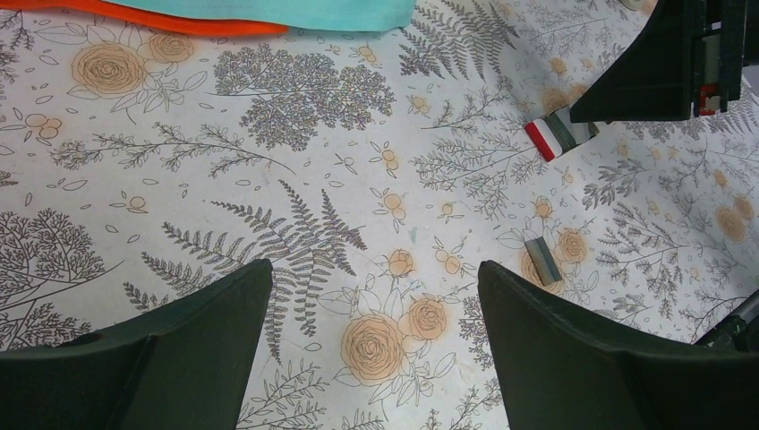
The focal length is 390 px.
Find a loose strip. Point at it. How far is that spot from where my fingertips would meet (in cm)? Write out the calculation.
Where the fingertips would meet: pixel (375, 268), depth ≈ 14.9 cm
Loose strip: pixel (541, 262), depth ≈ 28.9 cm
Forward = object depth - fingertip depth = 28.9 - 14.9 = 14.0 cm
Right of the fingertips ≈ 12.2 cm
Down from the fingertips ≈ 1.3 cm
Distance = sqrt(forward^2 + right^2 + down^2) = sqrt(14.0^2 + 12.2^2 + 1.3^2) = 18.6 cm
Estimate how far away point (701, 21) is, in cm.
22.5
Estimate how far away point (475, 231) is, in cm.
28.5
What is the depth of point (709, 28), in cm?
23.6
